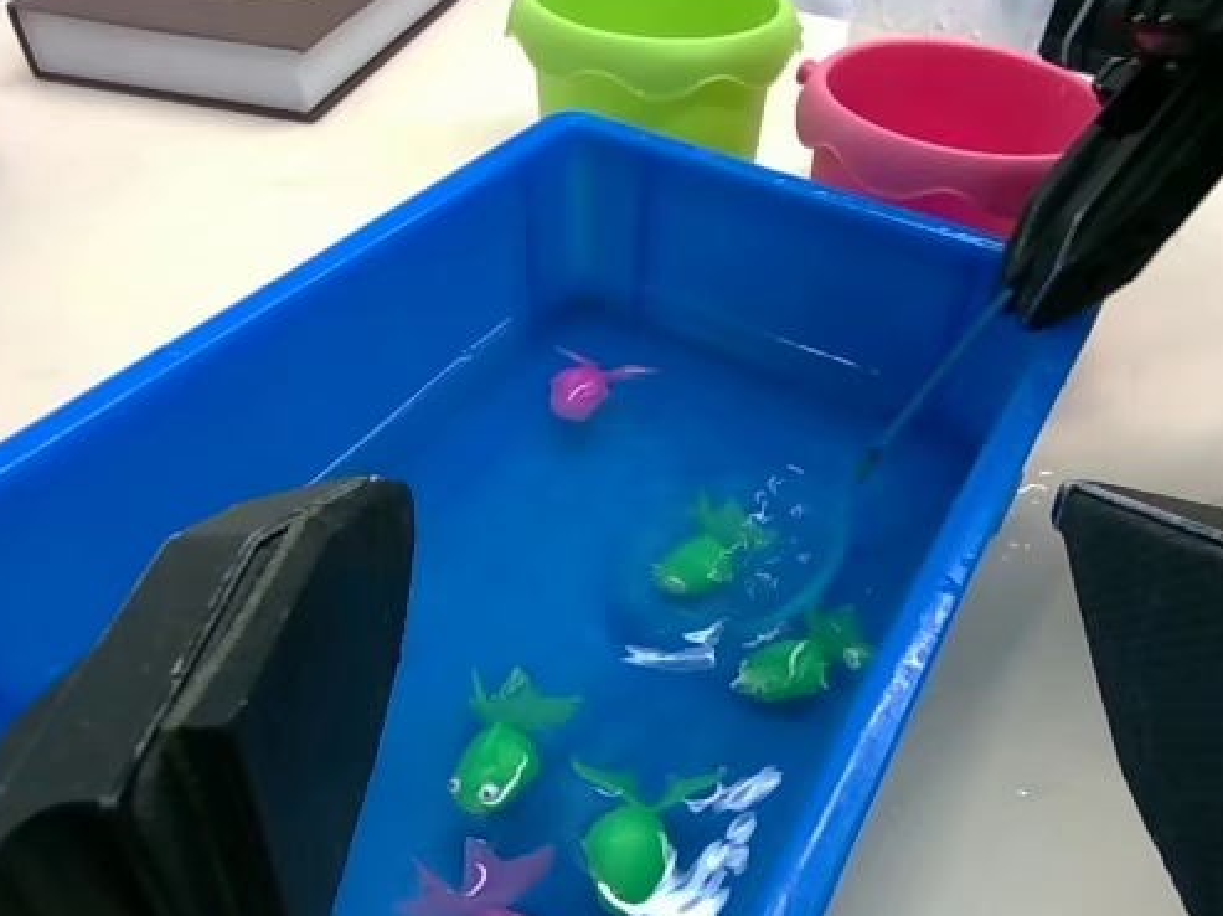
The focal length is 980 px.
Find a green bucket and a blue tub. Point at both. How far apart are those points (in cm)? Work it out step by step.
Green bucket: at (675, 53), depth ≈ 33.6 cm
Blue tub: at (571, 502), depth ≈ 29.3 cm
Offset in the image plane ≈ 16.2 cm
Depth offset = 33.6 - 29.3 = 4.3 cm
Total distance = sqrt(offset in the image plane^2 + depth offset^2) = sqrt(16.2^2 + 4.3^2) = 16.8 cm
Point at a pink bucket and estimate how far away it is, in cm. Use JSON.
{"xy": [996, 105], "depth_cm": 35.8}
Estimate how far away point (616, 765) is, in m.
0.225
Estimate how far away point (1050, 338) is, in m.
0.235
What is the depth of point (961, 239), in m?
0.252
